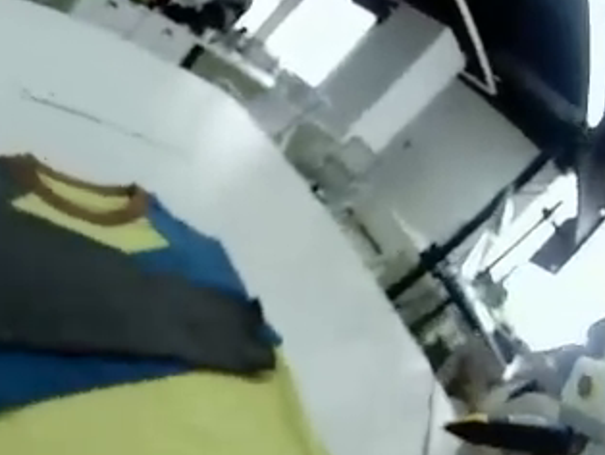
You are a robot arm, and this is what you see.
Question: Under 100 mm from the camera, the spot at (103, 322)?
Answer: no

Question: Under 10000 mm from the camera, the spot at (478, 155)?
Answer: yes

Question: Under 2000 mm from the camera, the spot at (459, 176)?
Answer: no

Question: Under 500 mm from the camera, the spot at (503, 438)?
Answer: yes

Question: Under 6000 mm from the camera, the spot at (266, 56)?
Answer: yes

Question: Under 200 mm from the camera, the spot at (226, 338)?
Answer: no

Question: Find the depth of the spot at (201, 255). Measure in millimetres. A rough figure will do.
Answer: 412 mm

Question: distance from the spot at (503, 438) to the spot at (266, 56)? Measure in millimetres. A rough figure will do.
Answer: 4728 mm

